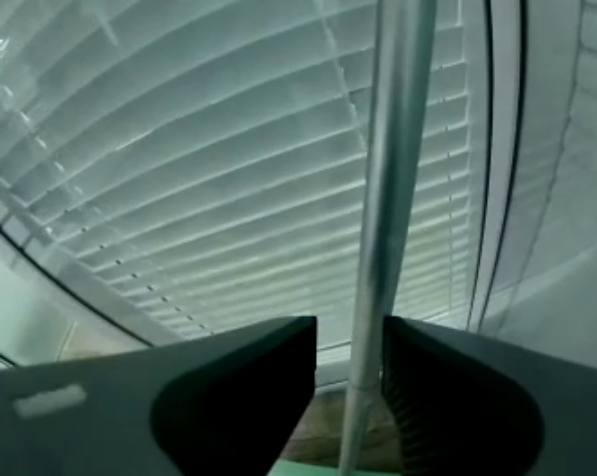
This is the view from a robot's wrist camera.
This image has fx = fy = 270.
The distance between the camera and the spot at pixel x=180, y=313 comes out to 313 millimeters.
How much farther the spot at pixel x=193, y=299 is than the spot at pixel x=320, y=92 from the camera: 144 millimeters.
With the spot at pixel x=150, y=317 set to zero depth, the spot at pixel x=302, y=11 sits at -198 millimeters.
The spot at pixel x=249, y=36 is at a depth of 128 millimeters.
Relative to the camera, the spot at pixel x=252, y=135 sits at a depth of 171 millimeters.
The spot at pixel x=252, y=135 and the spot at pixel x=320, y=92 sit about 53 millimeters from each other.
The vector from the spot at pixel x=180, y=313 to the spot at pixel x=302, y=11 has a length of 316 millimeters.
